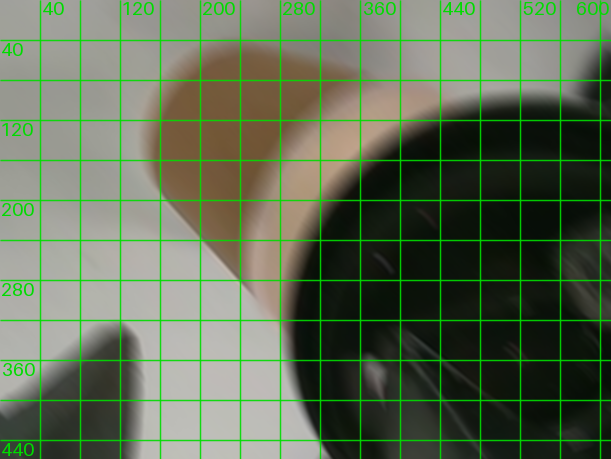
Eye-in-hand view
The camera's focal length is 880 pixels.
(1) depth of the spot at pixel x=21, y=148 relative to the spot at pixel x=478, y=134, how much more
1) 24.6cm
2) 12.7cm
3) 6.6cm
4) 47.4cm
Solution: 2) 12.7cm
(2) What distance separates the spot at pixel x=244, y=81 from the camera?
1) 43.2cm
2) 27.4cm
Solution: 2) 27.4cm
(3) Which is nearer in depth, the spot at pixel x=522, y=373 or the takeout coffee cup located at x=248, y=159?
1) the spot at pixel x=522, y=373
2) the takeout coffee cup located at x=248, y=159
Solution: 1) the spot at pixel x=522, y=373
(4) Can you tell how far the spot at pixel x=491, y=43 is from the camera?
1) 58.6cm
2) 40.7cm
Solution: 2) 40.7cm
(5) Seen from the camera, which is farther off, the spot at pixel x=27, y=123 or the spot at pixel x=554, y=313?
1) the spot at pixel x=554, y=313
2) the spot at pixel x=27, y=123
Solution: 2) the spot at pixel x=27, y=123
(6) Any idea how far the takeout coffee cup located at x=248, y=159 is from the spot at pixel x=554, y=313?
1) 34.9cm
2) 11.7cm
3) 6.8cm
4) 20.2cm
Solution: 2) 11.7cm
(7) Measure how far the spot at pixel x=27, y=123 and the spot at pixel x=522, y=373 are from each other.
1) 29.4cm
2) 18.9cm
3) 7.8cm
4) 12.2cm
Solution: 2) 18.9cm
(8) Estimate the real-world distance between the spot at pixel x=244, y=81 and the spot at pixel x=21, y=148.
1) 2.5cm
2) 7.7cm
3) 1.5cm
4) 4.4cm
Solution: 2) 7.7cm
